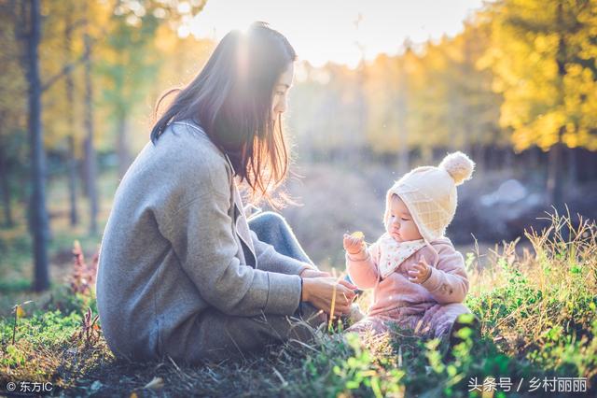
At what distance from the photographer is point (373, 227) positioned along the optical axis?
11320 millimetres

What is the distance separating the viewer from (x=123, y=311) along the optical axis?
2.31m

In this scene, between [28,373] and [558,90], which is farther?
[558,90]

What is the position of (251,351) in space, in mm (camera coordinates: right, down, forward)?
(-242, 784, 2461)

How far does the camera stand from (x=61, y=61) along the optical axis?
10.4 meters

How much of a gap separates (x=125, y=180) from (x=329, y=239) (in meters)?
8.88

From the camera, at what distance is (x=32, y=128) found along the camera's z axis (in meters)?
7.71

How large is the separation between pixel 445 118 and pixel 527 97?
36.7 feet

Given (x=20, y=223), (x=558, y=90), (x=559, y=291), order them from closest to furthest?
(x=559, y=291)
(x=558, y=90)
(x=20, y=223)

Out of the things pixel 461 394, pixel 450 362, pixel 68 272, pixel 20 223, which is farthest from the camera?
pixel 20 223

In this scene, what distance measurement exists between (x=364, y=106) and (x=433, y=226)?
79.4 ft

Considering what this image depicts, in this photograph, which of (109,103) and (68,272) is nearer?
(68,272)

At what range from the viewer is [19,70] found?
412 inches

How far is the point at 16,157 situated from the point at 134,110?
4687 mm

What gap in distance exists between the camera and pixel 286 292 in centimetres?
233

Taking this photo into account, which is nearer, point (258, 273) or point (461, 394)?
point (461, 394)

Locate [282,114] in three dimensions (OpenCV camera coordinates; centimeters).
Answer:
(-9, -49, 278)

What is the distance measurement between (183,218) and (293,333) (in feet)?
2.71

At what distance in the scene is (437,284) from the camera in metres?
2.42

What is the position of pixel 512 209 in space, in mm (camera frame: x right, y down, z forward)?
(5269, 264, 11781)

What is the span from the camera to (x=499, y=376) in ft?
6.44

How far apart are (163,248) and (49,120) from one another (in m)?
12.9

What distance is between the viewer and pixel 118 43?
38.6 ft
